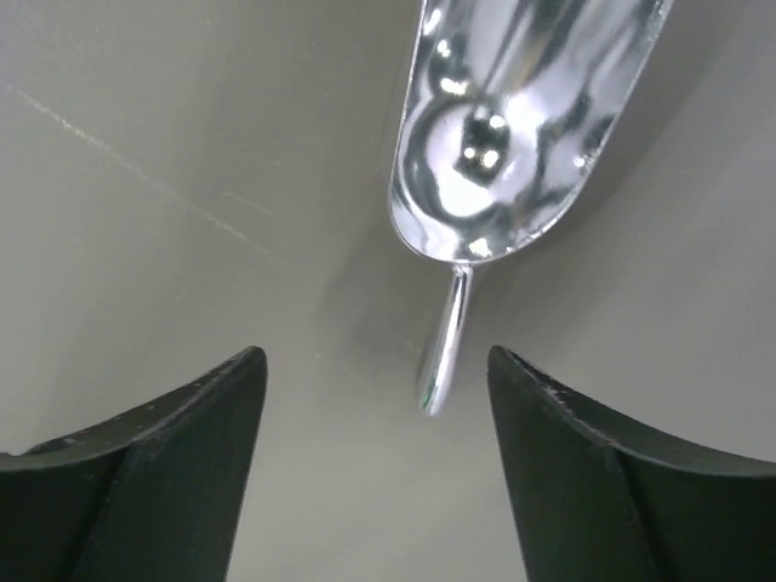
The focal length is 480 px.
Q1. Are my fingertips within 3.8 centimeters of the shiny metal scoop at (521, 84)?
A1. no

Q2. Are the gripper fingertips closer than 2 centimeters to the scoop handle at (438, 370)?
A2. no

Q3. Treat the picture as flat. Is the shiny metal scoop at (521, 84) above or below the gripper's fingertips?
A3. above

